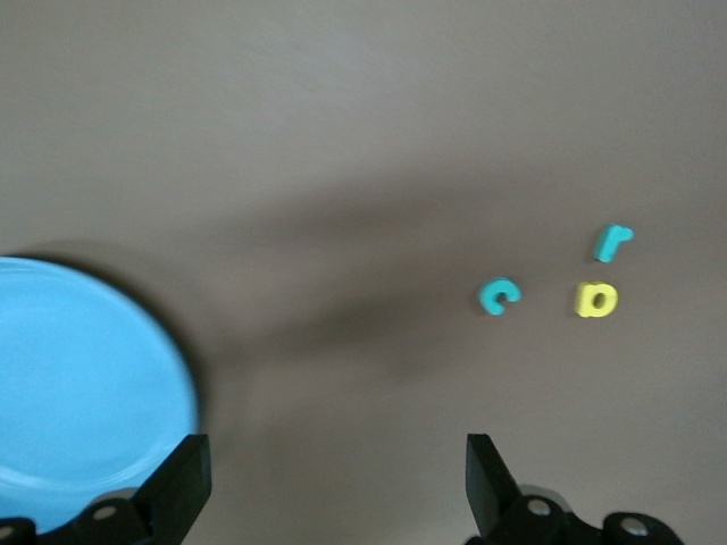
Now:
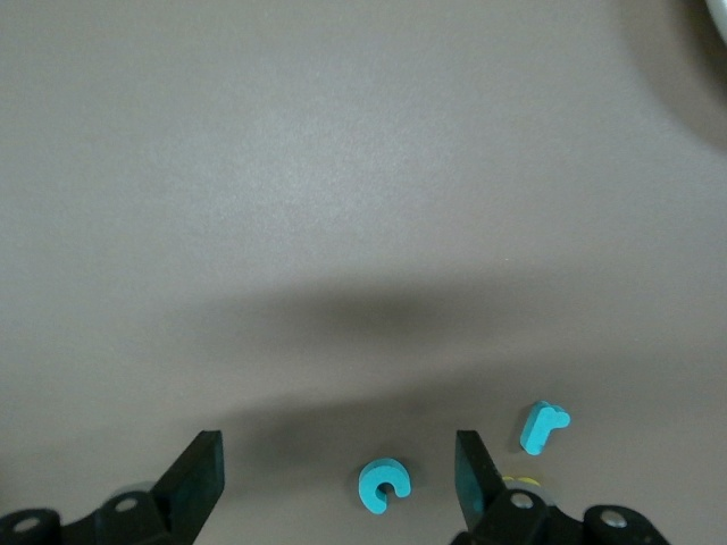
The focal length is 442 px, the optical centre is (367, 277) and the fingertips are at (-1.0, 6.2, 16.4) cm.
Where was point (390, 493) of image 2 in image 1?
[505, 300]
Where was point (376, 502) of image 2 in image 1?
[495, 307]
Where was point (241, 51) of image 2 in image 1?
out of view
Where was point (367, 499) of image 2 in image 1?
[487, 305]
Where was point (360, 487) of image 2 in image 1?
[481, 298]
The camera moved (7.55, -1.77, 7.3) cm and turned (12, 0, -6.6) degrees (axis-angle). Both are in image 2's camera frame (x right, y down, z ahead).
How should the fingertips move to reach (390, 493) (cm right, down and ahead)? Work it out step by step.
Same point in image 1: (505, 300)
Lens distortion: small
Corrected for the turn = (505, 300) rotated by (-12, 0, 6.6) degrees = (501, 412)
Parallax in x = 501 − 390 = 111 px
Pixels from centre = 501 − 367 = 134 px
Depth = (focal length × move right − pixels from centre × move ahead) / parallax = (442 × 7.55 − 134 × 7.3) / 111 = (3337.1 − 978.2) / 111 = 2358.9 / 111 = 21.3 cm
Right of the camera = (x − centre x) × depth / focal length = (390 − 367) × 21.3 / 442 = 1.1 cm
Down from the camera = (y − centre y) × depth / focal length = (493 − 277) × 21.3 / 442 = 10.4 cm
From the fingertips = (right, down, depth) − fingertips = (1.1, 10.4, 21.3) − (-1.0, 6.2, 16.4) = (2.1, 4.2, 4.9) cm
Between the fingers? no
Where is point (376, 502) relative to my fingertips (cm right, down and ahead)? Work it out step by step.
Same point in image 1: (495, 307)
Lens distortion: small
Corrected for the turn = (495, 307) rotated by (-12, 0, 6.6) degrees = (490, 418)
Parallax in x = 490 − 376 = 114 px
Pixels from centre = 490 − 367 = 123 px
Depth = (focal length × move right − pixels from centre × move ahead) / parallax = (442 × 7.55 − 123 × 7.3) / 114 = (3337.1 − 897.9) / 114 = 2439.2 / 114 = 21.4 cm
Right of the camera = (x − centre x) × depth / focal length = (376 − 367) × 21.4 / 442 = 0.4 cm
Down from the camera = (y − centre y) × depth / focal length = (502 − 277) × 21.4 / 442 = 10.9 cm
From the fingertips = (right, down, depth) − fingertips = (0.4, 10.9, 21.4) − (-1.0, 6.2, 16.4) = (1.4, 4.7, 5.0) cm
Between the fingers? no
